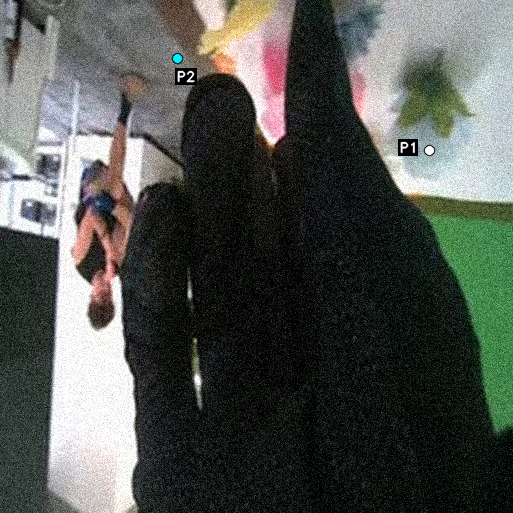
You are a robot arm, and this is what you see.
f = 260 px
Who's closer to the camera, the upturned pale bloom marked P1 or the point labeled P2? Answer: Depth-wise, of the upturned pale bloom marked P1 and the point labeled P2, the nearer is the upturned pale bloom marked P1.
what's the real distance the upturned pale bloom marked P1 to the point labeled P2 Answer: The distance from the upturned pale bloom marked P1 to the point labeled P2 is 188.9cm.
